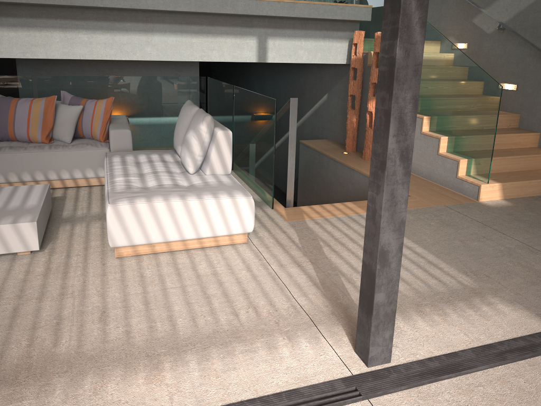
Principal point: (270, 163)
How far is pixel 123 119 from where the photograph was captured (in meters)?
5.16

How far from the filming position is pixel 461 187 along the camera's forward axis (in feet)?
15.7

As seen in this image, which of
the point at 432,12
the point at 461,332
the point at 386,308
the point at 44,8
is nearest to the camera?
the point at 386,308

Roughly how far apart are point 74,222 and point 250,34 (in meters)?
3.38

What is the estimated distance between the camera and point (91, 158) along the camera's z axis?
4.54m

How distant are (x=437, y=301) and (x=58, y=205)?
3180 millimetres

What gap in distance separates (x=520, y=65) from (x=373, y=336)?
15.9 ft

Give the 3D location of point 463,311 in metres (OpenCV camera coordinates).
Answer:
(1.08, 0.83, 2.62)

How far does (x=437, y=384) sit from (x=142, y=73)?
249 inches

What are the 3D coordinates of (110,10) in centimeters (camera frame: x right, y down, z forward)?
(-184, -177, 539)

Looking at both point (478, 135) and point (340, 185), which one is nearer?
point (478, 135)

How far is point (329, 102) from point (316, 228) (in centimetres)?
401

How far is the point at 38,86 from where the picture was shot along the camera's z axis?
5.78 meters

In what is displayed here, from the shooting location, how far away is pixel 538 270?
10.3 ft

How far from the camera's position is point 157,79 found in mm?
6235

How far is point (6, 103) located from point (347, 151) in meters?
4.21

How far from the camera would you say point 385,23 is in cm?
185

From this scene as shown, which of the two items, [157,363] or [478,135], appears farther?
[478,135]

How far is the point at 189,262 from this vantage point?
3111mm

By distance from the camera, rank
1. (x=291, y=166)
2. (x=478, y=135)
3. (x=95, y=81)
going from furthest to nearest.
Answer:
(x=95, y=81), (x=478, y=135), (x=291, y=166)

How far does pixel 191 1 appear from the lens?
538cm

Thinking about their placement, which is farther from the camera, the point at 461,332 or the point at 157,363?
the point at 461,332

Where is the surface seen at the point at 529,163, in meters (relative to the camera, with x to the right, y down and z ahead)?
(2.82, -0.01, 5.09)
